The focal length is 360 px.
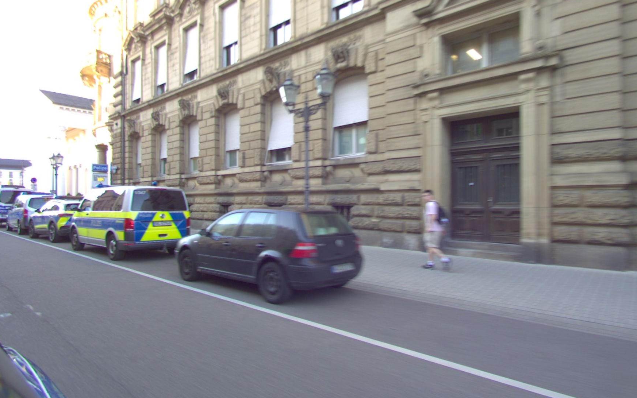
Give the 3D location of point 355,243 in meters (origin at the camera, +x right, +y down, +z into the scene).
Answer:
(0.60, 0.71, 5.92)

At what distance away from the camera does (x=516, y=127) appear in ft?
30.3

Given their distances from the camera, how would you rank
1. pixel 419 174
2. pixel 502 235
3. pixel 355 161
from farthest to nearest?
pixel 355 161, pixel 419 174, pixel 502 235

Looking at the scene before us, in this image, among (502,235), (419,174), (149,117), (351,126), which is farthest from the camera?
(149,117)

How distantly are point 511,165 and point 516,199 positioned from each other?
0.88 m

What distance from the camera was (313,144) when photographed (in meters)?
13.5

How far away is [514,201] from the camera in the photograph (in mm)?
9359

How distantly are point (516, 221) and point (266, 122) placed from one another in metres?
10.5

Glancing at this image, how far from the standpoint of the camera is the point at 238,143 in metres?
17.5

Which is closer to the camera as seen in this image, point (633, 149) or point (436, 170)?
point (633, 149)

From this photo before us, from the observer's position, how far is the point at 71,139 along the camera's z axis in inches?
3138

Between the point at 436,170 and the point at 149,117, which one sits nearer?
the point at 436,170

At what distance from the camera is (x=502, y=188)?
31.1 feet

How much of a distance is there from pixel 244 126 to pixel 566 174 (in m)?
12.5

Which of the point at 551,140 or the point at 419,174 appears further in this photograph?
the point at 419,174

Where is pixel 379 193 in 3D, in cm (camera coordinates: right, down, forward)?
(194, -17, 1153)

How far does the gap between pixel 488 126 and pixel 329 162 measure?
17.7ft

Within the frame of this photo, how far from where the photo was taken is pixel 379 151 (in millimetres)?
11572

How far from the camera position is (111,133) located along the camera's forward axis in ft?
93.7

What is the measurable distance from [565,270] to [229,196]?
13398 millimetres

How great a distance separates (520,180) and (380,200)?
379 centimetres

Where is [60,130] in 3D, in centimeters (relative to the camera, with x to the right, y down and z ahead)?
(-4767, -1230, 6809)

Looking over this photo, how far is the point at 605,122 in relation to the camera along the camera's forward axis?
7.54 meters
